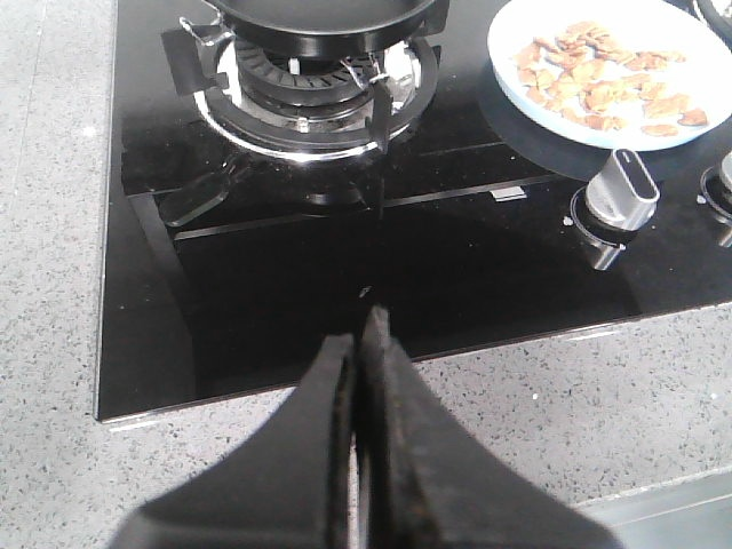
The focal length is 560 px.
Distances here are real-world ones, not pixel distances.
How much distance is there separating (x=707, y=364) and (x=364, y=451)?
28.0 centimetres

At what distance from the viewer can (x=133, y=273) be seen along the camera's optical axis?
0.332m

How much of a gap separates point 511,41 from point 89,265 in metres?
0.349

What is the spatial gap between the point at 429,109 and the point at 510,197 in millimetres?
99

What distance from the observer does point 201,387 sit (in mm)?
293

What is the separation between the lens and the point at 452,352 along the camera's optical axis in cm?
31.0

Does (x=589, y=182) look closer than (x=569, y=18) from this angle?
Yes

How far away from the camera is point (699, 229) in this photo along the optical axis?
36.2 centimetres

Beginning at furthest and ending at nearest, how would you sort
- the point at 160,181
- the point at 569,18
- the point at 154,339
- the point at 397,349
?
the point at 569,18, the point at 160,181, the point at 154,339, the point at 397,349

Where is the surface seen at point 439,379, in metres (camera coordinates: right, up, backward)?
(0.039, -0.070, -0.301)

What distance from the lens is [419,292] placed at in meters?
0.329

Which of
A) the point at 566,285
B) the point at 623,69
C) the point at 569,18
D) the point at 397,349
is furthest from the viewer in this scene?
the point at 569,18

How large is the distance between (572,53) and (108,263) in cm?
37.4

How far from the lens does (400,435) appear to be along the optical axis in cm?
7.8

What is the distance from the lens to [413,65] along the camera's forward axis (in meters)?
0.441

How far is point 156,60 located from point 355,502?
412mm

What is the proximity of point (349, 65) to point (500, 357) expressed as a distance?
0.201 m

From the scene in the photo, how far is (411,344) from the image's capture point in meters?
0.310

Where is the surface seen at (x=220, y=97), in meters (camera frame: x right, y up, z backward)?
(-0.104, 0.107, -0.398)

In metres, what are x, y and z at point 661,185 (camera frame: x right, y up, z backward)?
(0.200, 0.043, -0.383)

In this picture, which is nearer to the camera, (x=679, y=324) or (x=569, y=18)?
(x=679, y=324)

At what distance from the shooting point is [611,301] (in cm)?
33.0

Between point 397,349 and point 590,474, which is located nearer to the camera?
point 397,349
